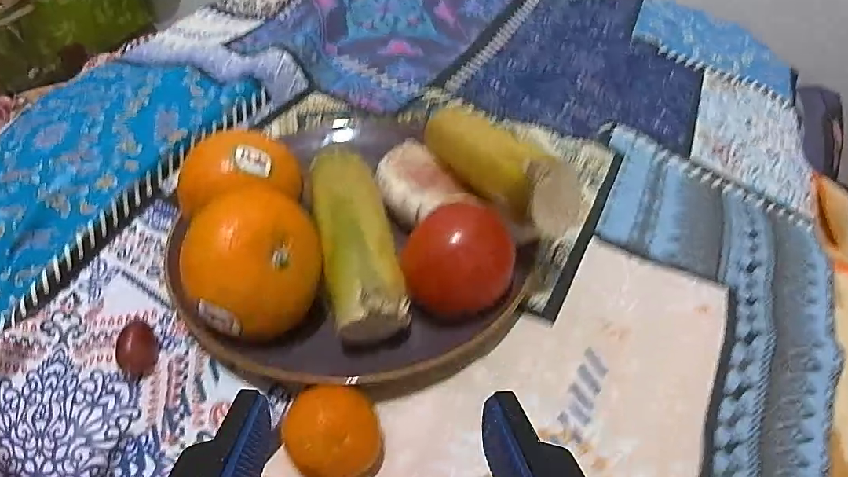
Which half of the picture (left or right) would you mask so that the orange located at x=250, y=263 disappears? left
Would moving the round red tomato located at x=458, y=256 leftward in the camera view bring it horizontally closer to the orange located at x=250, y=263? yes
